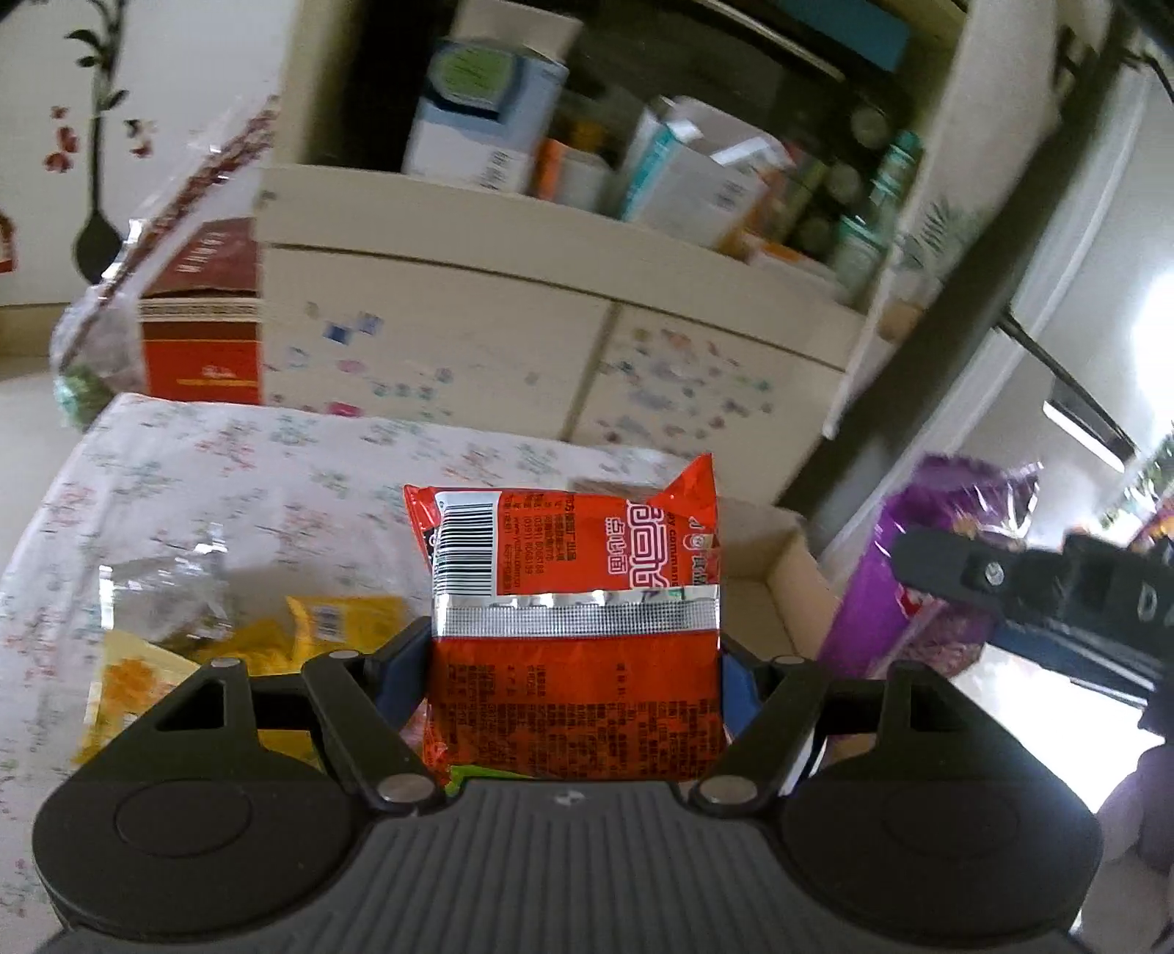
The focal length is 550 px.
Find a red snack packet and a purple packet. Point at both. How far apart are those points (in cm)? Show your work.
Red snack packet: at (577, 607), depth ~ 12.9 cm
Purple packet: at (960, 494), depth ~ 12.7 cm
Difference across the image ~ 11.3 cm
Depth difference = 12.9 - 12.7 = 0.2 cm
Straight-line distance = sqrt(difference across the image**2 + depth difference**2) = sqrt(11.3**2 + 0.2**2) = 11.3 cm
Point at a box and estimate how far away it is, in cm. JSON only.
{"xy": [495, 78], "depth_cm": 27.2}
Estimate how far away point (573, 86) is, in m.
0.344
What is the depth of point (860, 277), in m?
0.429
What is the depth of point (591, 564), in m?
0.133
